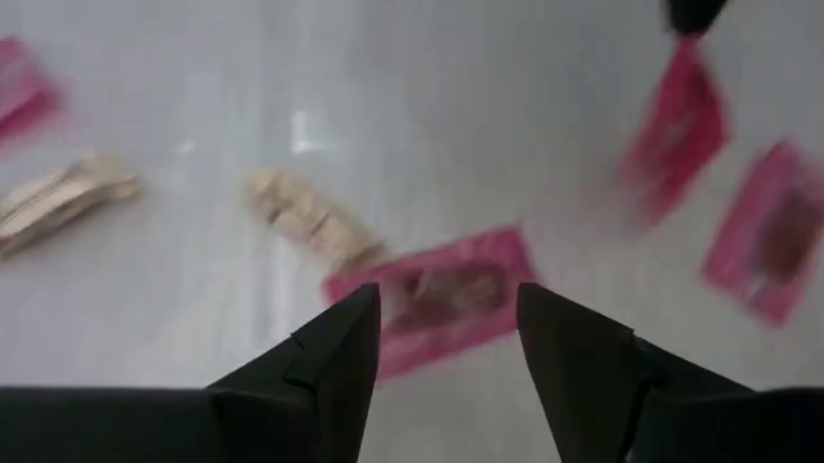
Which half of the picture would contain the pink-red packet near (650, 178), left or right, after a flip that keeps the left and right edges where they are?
Right
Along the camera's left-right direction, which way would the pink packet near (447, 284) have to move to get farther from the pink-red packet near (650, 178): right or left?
Left
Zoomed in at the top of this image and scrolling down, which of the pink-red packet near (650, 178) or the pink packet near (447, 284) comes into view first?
The pink-red packet
